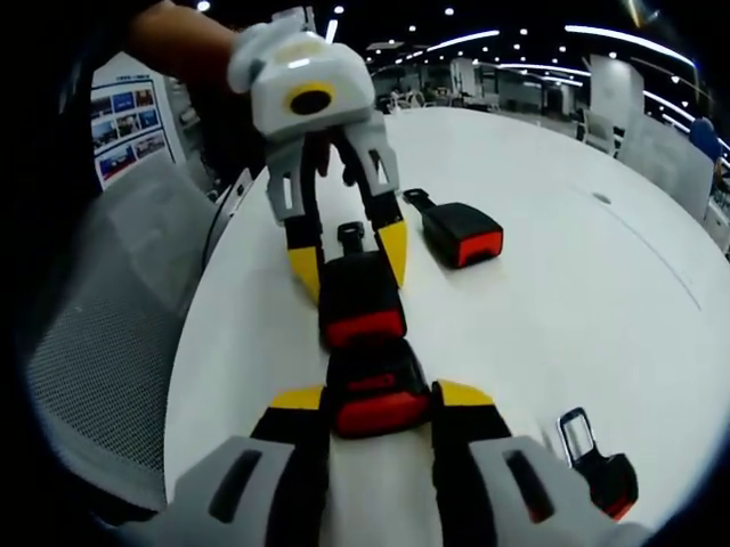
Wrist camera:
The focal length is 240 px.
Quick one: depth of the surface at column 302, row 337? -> 16.0 cm
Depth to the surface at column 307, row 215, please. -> 16.1 cm
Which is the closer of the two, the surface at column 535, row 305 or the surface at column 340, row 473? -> The surface at column 340, row 473
